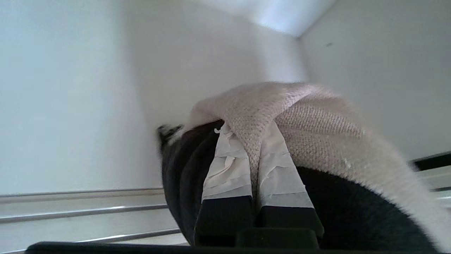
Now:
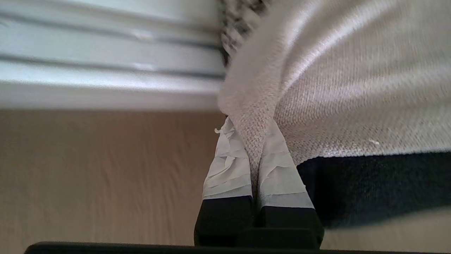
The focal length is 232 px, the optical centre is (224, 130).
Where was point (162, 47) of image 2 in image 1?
[76, 220]
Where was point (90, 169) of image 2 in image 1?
out of view
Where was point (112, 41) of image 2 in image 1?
[25, 227]
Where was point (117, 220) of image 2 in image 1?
out of view
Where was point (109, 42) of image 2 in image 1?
[21, 228]
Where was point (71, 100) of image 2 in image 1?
out of view
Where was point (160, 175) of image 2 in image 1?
out of view
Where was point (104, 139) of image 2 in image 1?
out of view
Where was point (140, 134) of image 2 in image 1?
out of view
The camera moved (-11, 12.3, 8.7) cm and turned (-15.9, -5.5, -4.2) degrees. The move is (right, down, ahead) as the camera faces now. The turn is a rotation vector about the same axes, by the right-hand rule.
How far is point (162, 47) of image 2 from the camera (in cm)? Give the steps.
Same point in image 1: (76, 220)
Lens distortion: small
Without the rotation = (76, 220) rotated by (15.9, 5.5, 4.2) degrees = (110, 140)
Disparity in y = 140 − 47 = 93 px
Pixels from centre = 140 − 130 = 10 px
Depth = (focal length × move down − pixels from centre × move ahead) ÷ disparity = (232 × 12.3 − 10 × 8.7) ÷ 93 = (2853.6 − 87) ÷ 93 = 2766.6 ÷ 93 = 29.7 cm
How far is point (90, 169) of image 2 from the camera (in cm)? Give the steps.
Same point in image 1: out of view, so can't triangulate
Estimated depth ≈ 31.2 cm
